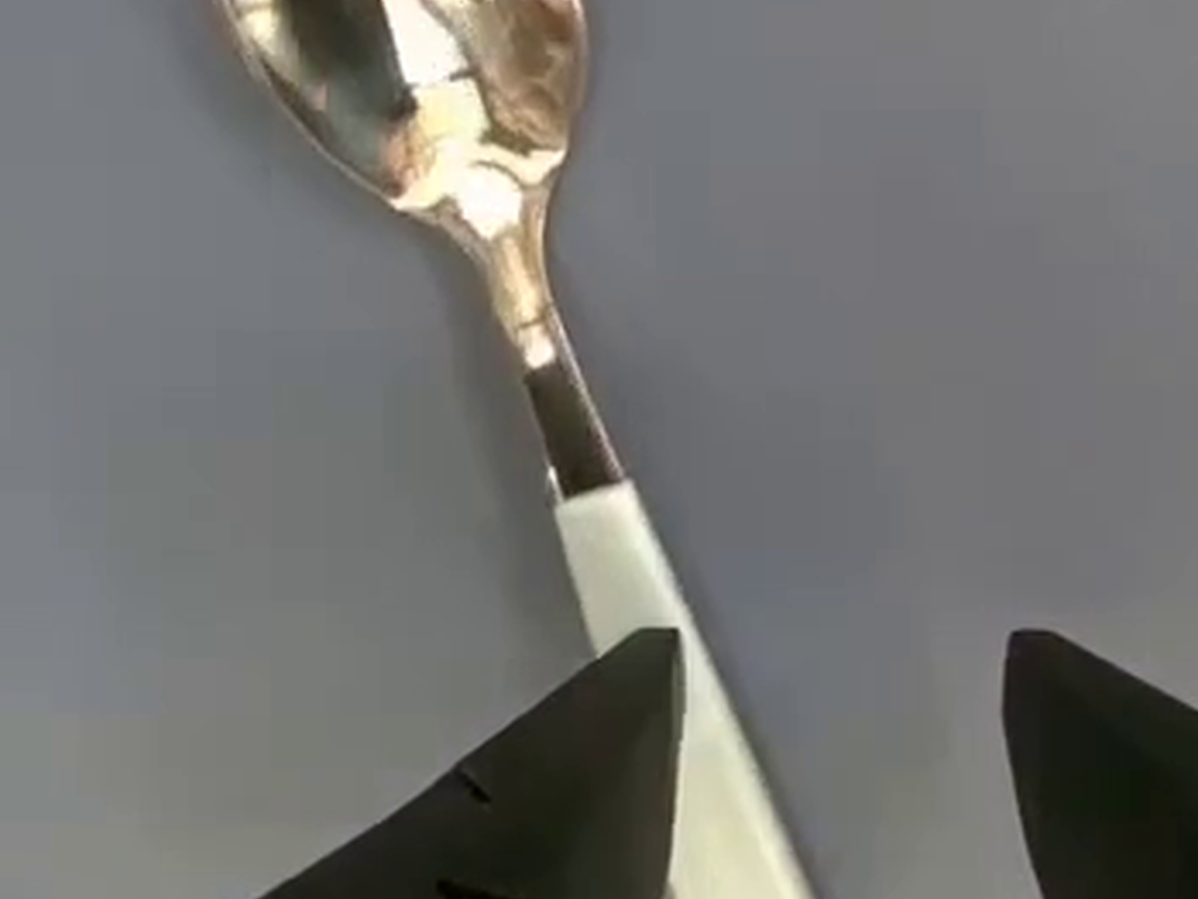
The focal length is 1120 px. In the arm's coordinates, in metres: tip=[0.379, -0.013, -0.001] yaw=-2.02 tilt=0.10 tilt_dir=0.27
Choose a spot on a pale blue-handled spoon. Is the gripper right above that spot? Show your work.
Pale blue-handled spoon: pixel (568, 475)
Where the gripper would land: (866, 684)
Offset right in the picture ≈ -0.028 m
Offset up in the picture ≈ 0.022 m
Picture right, in the arm's axes = (cos(yaw), sin(yaw)) = (cos(-2.02), sin(-2.02)) = (-0.434, -0.901)
Picture up, in the arm's axes = (-sin(yaw), cos(yaw)) = (0.901, -0.434)
Move = offset right × picture right + offset up × picture up = -0.028 × (-0.434, -0.901) + 0.022 × (0.901, -0.434) = (0.032, 0.016) m
Goal = tip + move = (0.379, -0.013) + (0.032, 0.016) = (0.411, 0.003) m
Distance to move = √(0.032² + 0.016²) = 0.036 m
Lined up (within 0.02 m)? 0.036 ≥ 0.02, so no
